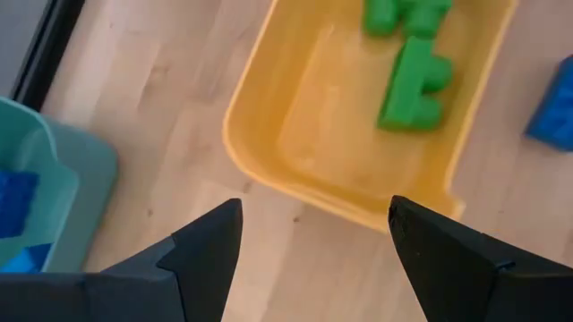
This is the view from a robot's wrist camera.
**Question:** In the left-right direction, how far is the green block at [410, 112] from the fingers?
**Answer:** Looks like 7.6 cm to the right.

**Question:** Wrist camera view: which way, up or down, to aim the gripper at the green block at [410, 112]?
**Answer:** Go up to aim at the green block at [410, 112].

**Question:** From this vantage point, how far off is the blue block at [19, 182]?
**Answer:** About 28.0 cm from the camera.

**Question:** The blue block at [19, 182] sideways from the fingers: how far?
**Answer:** 27.4 cm to the left, approximately.

**Question:** How far ahead, along the approach direction, is the green block at [410, 112] from the gripper fingers?
**Answer:** Around 11.0 cm to go.

**Question:** Hey, is the yellow bin at [307, 144] within 30 cm of your fingertips right now?
**Answer:** Yes.

